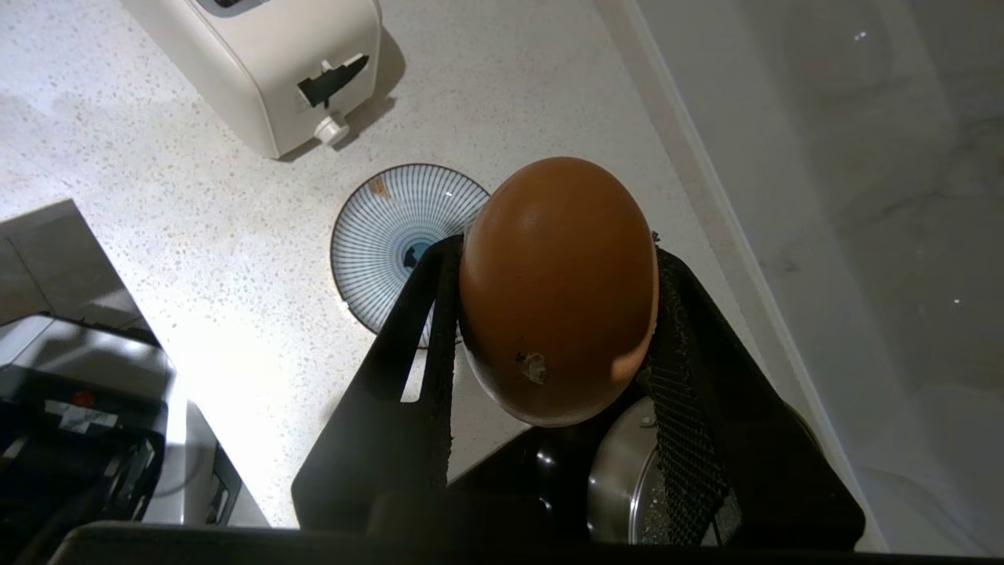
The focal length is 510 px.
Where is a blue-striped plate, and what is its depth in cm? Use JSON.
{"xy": [400, 235], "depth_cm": 47.8}
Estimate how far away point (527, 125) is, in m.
0.538
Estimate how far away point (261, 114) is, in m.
0.356
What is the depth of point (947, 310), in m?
0.456
